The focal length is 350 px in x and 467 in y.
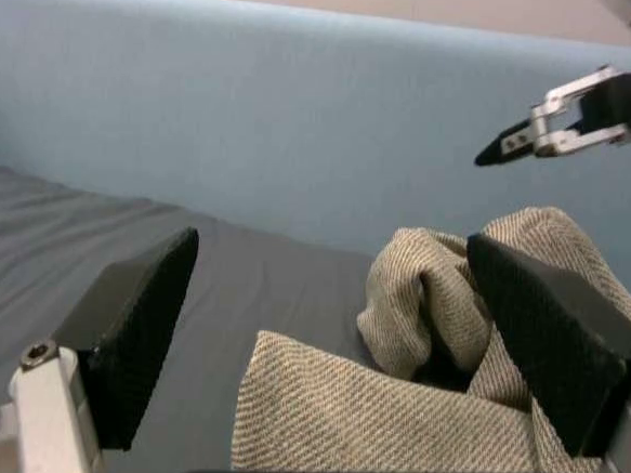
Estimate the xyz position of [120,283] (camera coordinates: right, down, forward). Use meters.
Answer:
(-0.053, 0.010, 0.094)

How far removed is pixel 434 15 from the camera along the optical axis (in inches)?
30.58

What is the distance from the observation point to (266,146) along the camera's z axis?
0.778 meters

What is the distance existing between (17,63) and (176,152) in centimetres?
42.4

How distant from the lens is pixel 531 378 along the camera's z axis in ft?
0.324

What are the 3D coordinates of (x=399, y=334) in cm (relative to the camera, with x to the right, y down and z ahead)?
(8.9, 7.8, 37.3)

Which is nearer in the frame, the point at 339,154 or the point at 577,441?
the point at 577,441

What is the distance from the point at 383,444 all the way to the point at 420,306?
0.128 metres

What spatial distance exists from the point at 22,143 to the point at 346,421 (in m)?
1.024

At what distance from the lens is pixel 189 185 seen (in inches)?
32.64

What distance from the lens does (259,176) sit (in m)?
0.797

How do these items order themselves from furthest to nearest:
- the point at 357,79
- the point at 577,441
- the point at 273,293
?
1. the point at 357,79
2. the point at 273,293
3. the point at 577,441

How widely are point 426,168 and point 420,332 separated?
411mm

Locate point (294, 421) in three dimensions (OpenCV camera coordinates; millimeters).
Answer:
(-16, 106, 265)

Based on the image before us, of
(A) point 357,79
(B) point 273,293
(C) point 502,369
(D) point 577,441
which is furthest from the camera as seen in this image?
(A) point 357,79

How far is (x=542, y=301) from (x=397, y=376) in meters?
0.319

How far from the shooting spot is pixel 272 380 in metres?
0.267

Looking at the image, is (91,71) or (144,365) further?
(91,71)

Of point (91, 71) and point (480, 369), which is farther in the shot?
point (91, 71)

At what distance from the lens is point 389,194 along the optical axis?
29.73 inches

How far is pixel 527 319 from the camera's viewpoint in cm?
10.0

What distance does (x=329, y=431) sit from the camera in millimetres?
269

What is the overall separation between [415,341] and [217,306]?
251 mm
